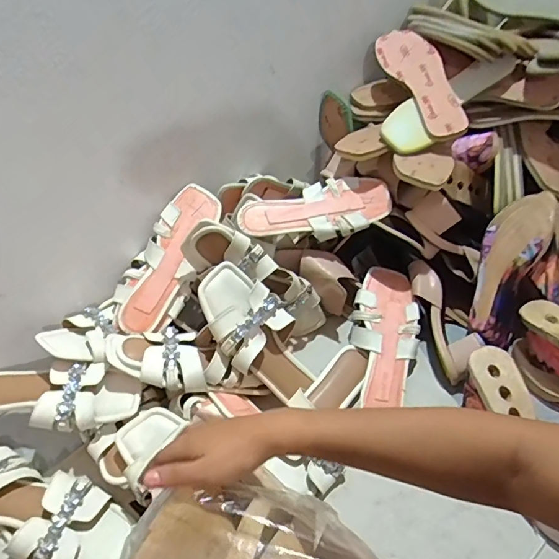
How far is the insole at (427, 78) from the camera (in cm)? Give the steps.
Opposite edges: (390, 31), (463, 133)
Actual size: about 19.4 cm
Apparent size = sqrt((463 - 390)^2 + (133 - 31)^2) = 125 px
Focal length: about 460 px
Distance = focal length * actual size / apparent size = 460 * 19.4 / 125 = 71.4 cm
